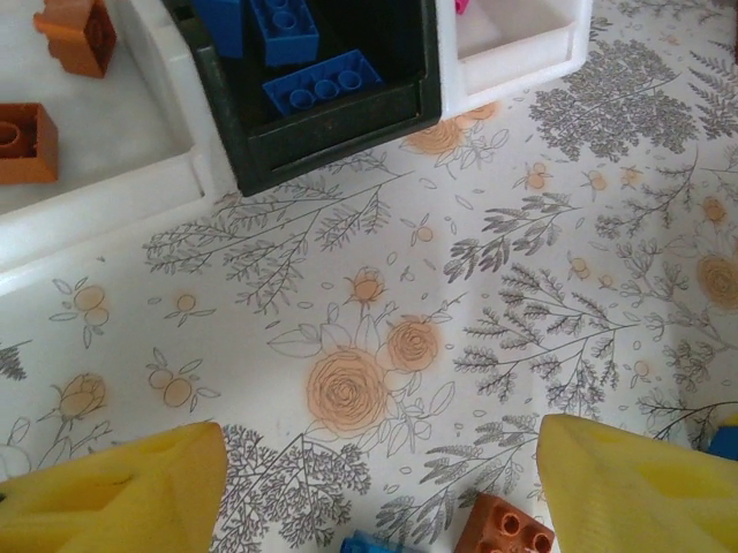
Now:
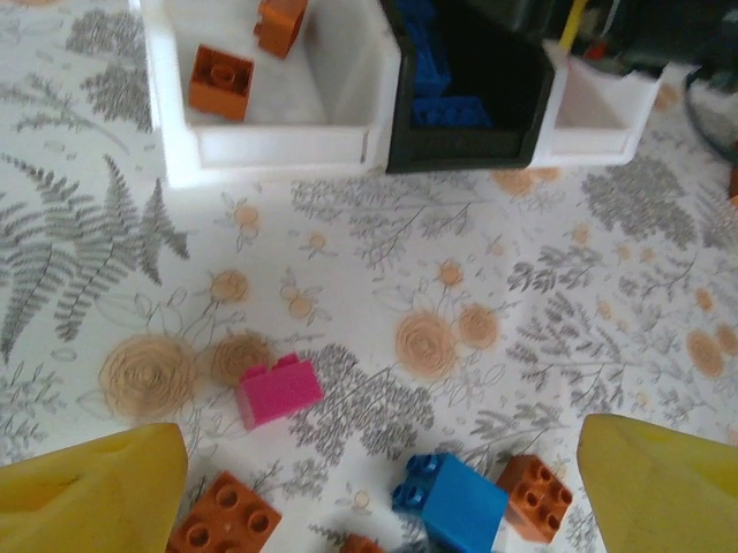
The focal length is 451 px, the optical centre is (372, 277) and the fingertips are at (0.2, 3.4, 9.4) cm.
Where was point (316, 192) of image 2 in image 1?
[175, 239]
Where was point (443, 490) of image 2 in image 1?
out of view
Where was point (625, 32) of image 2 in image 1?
out of view
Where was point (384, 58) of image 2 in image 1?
[171, 59]
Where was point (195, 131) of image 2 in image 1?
out of view
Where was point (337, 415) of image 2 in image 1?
[245, 511]
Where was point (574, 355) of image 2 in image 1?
[546, 339]
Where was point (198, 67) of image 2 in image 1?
out of view
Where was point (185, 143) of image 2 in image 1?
out of view
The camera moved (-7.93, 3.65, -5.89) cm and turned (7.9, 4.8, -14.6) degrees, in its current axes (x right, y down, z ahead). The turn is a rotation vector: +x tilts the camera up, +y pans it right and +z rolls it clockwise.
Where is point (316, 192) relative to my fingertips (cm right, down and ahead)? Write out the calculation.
Match in image 1: (175, 239)
Lens distortion: small
Without the rotation = (175, 239) rotated by (-7.9, -4.8, 14.6) degrees = (140, 246)
Shift in x = 140 - 316 = -176 px
Pixels from centre = 140 - 372 = -232 px
Depth = (focal length × move right - pixels from centre × move ahead) / shift = (451 × (-7.93) - (-232) × (-5.89)) / (-176) = (-3576.43 - 1366.48) / (-176) = -4942.91 / (-176) = 28.1 cm
Right of the camera = (x - centre x) × depth / focal length = (316 - 372) × 28.1 / 451 = -3.5 cm
Down from the camera = (y - centre y) × depth / focal length = (192 - 277) × 28.1 / 451 = -5.3 cm
From the fingertips = (right, down, depth) - fingertips = (-3.5, -5.3, 28.1) - (0.2, 3.4, 9.4) = (-3.7, -8.7, 18.7) cm
Between the fingers? no
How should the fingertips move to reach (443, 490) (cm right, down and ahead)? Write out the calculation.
Match in image 1: out of view, so can't triangulate
Estimated depth ≈ 20.4 cm
Right of the camera = (x - centre x) × depth / focal length = (443 - 372) × 20.4 / 451 = 3.2 cm
Down from the camera = (y - centre y) × depth / focal length = (490 - 277) × 20.4 / 451 = 9.6 cm
From the fingertips = (right, down, depth) - fingertips = (3.2, 9.6, 20.4) - (0.2, 3.4, 9.4) = (3.0, 6.2, 11.0) cm
Between the fingers? no
